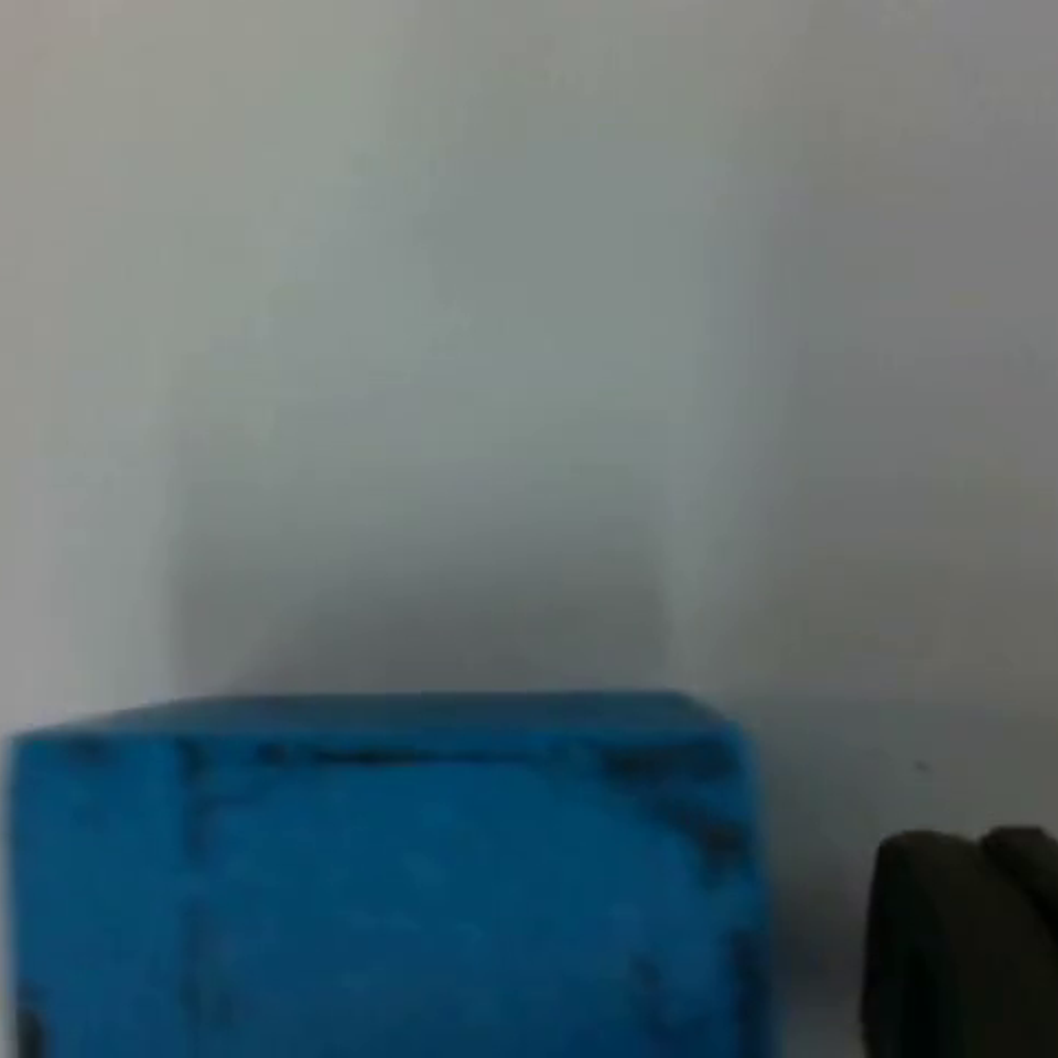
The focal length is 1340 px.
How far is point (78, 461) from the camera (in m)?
0.142
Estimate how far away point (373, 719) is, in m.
0.098
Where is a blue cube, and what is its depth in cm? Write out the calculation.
Pixel: (384, 876)
Edges: (9, 875), (761, 875)
Size in the image = 761 - 9 = 752 px
Real size ≈ 4.9 cm
Distance = focal length × real size / size in the image = 1340 × 4.9 / 752 = 8.7 cm
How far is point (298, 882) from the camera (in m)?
0.087
